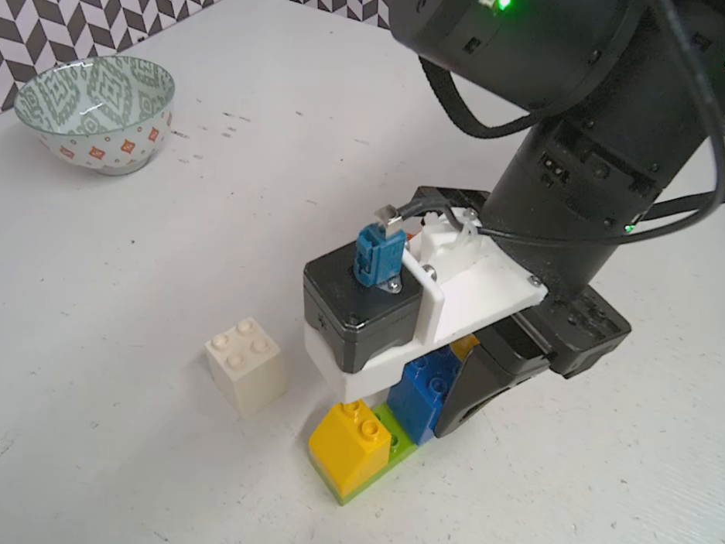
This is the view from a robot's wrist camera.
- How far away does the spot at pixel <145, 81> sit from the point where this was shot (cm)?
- 44.8cm
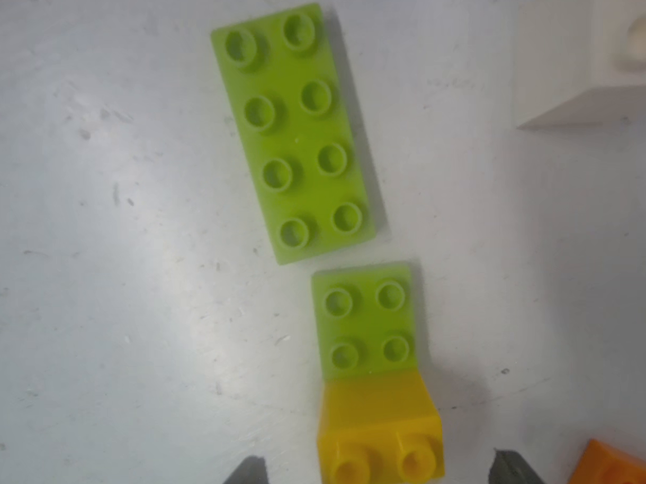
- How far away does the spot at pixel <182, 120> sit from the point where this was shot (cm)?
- 11.1cm
